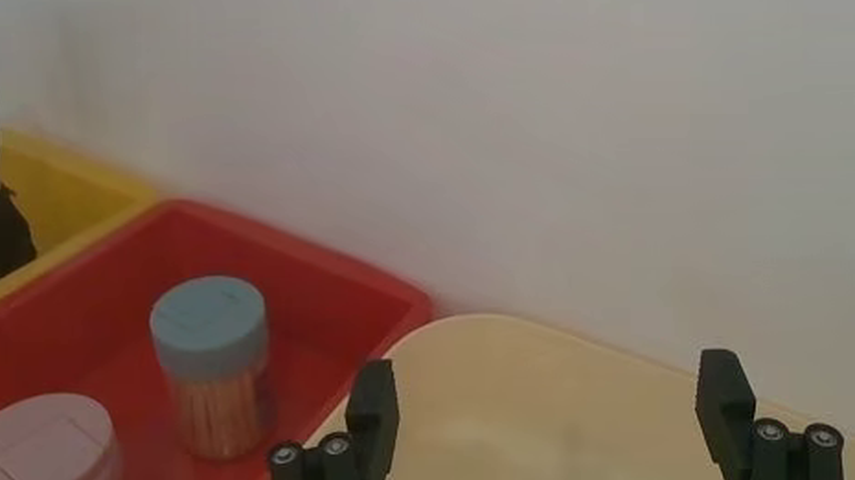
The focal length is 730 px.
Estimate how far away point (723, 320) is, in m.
0.33
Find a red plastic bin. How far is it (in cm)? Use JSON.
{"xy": [74, 330], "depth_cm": 37.4}
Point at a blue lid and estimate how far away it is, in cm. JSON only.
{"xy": [208, 324], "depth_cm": 32.4}
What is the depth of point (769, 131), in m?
0.28
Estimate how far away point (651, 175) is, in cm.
31.3
